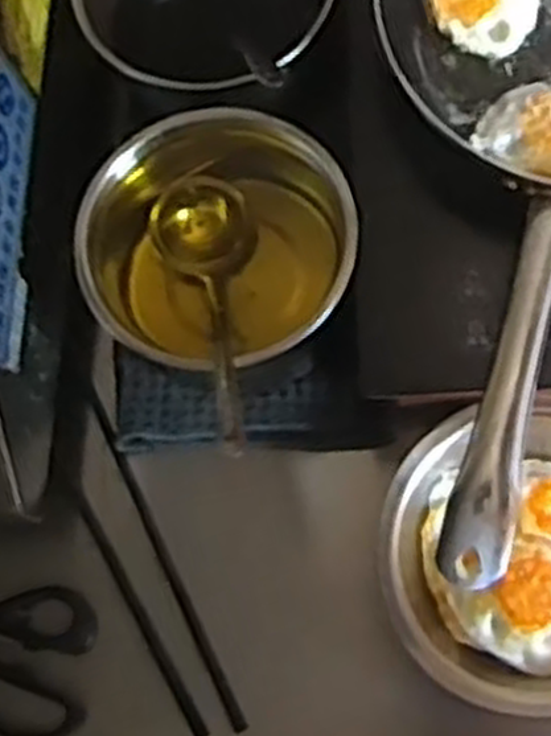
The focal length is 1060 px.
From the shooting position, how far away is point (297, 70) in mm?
719

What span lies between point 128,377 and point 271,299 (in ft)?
0.372

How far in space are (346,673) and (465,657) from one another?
143 millimetres

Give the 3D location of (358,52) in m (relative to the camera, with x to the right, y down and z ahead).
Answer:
(0.056, -0.209, 0.709)

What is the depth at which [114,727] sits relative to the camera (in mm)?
697

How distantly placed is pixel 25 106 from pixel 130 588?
1.044ft

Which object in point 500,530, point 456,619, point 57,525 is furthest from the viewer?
point 57,525

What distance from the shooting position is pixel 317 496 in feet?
2.842

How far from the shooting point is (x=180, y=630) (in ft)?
2.339

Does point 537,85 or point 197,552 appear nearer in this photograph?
point 537,85

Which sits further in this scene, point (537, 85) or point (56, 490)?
point (56, 490)

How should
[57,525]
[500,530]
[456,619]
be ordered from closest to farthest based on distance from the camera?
[500,530] < [456,619] < [57,525]

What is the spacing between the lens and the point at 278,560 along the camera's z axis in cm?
80.5

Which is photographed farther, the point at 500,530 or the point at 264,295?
the point at 264,295

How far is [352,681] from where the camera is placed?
770 mm

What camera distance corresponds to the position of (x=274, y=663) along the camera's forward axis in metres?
0.738

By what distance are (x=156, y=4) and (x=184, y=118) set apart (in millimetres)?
146

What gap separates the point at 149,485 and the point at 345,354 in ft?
0.539

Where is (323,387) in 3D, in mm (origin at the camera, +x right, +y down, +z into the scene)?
(34, 14, 741)

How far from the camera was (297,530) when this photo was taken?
0.836 metres

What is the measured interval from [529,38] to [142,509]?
410 mm

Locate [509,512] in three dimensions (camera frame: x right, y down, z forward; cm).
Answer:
(12.4, 7.7, 55.2)

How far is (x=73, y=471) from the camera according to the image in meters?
0.753
